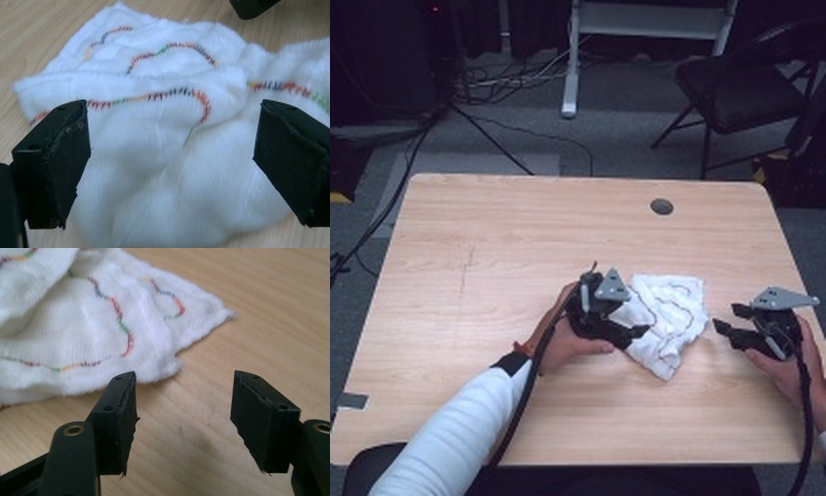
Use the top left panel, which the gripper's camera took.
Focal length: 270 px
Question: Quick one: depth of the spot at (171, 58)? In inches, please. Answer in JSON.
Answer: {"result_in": 7.7}

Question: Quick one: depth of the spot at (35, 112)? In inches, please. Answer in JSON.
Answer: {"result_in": 6.7}

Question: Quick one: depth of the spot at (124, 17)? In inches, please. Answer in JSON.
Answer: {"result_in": 9.5}

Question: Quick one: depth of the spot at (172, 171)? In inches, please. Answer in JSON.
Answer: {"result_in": 5.2}

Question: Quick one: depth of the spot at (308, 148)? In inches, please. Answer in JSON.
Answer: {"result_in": 3.0}

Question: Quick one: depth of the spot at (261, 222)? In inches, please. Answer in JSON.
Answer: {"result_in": 5.2}

